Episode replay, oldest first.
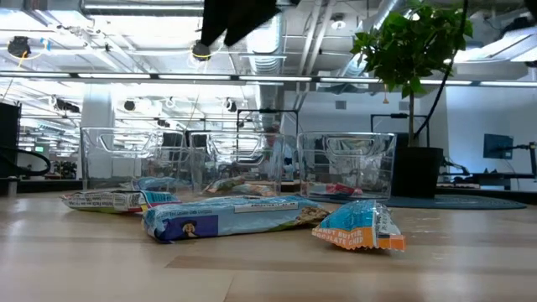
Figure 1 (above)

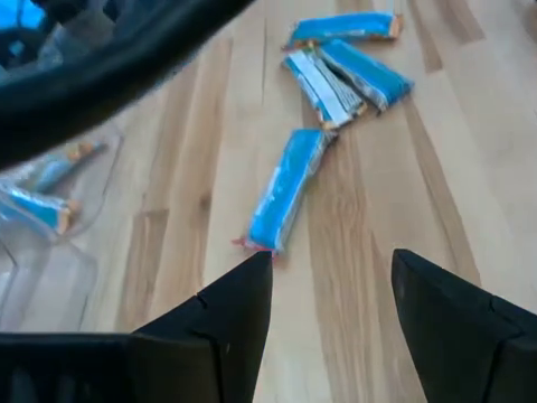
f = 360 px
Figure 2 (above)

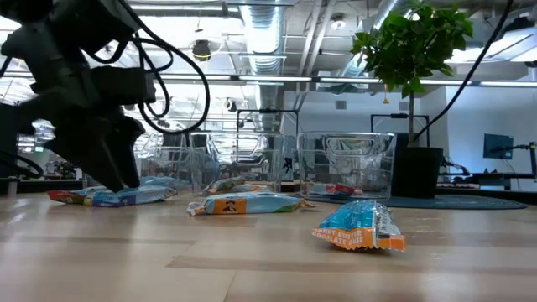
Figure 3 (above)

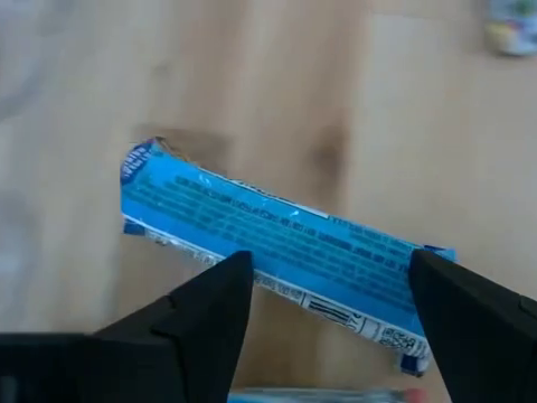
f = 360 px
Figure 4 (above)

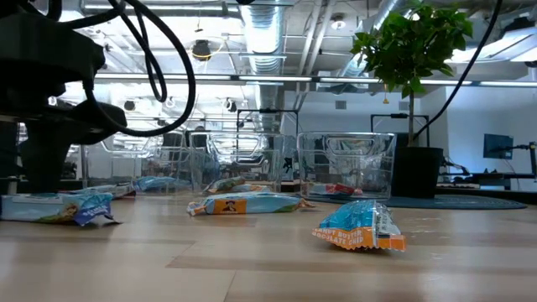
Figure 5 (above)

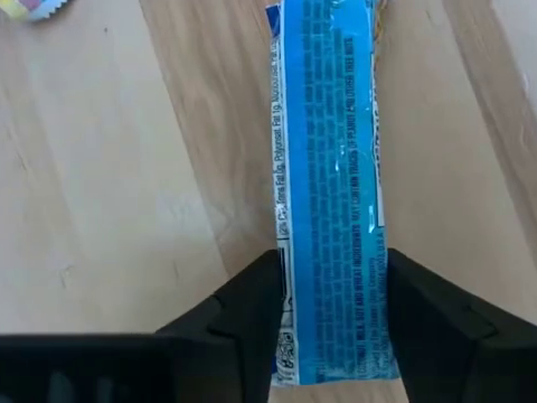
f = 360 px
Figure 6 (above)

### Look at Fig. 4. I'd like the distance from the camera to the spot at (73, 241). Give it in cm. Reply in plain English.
In camera coordinates, the spot at (73, 241) has a depth of 14cm.

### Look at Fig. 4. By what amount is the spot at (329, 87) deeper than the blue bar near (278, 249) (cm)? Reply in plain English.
Subtracting the depth of the blue bar near (278, 249) from that of the spot at (329, 87) gives 3cm.

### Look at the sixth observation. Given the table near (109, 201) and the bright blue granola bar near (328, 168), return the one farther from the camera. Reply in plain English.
Depth comparison of the table near (109, 201) and the bright blue granola bar near (328, 168): the farther is the table.

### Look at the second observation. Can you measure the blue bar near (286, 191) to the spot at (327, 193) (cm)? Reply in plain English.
In the real scene, the blue bar near (286, 191) and the spot at (327, 193) are separated by 3cm, point to point.

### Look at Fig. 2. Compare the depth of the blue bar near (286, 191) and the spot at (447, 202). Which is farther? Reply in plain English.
Seen from the camera, of the blue bar near (286, 191) and the spot at (447, 202) the further one is the blue bar near (286, 191).

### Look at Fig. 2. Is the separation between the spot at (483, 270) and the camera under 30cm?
yes

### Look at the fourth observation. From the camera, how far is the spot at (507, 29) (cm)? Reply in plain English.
The spot at (507, 29) sits 13cm from the camera.

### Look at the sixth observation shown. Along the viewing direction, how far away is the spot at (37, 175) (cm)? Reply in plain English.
The depth at the spot at (37, 175) is 12cm.

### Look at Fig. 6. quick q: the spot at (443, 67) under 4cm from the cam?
no

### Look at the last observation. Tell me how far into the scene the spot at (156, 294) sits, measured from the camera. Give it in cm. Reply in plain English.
Seen from the camera, the spot at (156, 294) lies at a depth of 12cm.

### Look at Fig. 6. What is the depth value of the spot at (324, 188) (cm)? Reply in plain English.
The spot at (324, 188) appears at a camera distance of 9cm.

